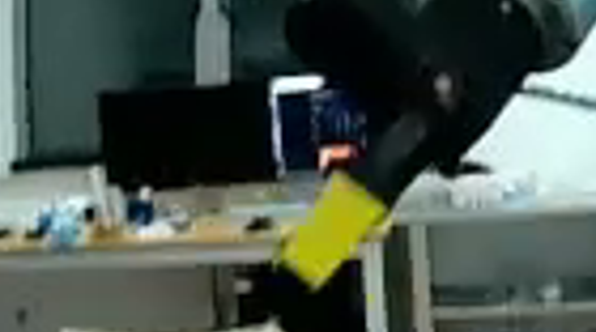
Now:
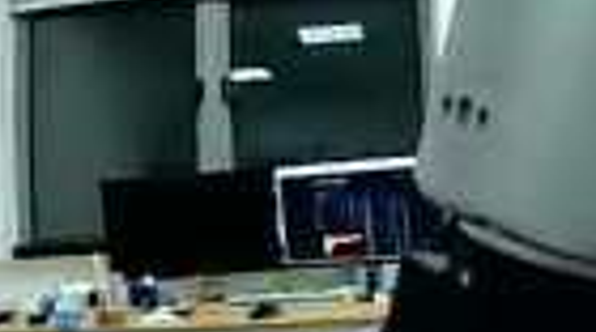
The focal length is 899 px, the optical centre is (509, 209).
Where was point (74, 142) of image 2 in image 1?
[71, 54]
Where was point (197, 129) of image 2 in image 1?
[195, 40]
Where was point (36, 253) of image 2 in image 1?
[33, 167]
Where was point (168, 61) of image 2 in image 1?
out of view
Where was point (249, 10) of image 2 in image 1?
out of view
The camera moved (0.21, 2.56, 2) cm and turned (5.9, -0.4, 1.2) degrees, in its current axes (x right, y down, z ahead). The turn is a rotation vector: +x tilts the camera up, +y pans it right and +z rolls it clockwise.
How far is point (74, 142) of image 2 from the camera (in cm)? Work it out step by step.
Same point in image 1: (71, 54)
Lens distortion: too large to triangulate
Depth ≈ 300.3 cm
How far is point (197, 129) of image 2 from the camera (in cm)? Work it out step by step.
Same point in image 1: (195, 40)
Lens distortion: too large to triangulate
Depth ≈ 303.5 cm
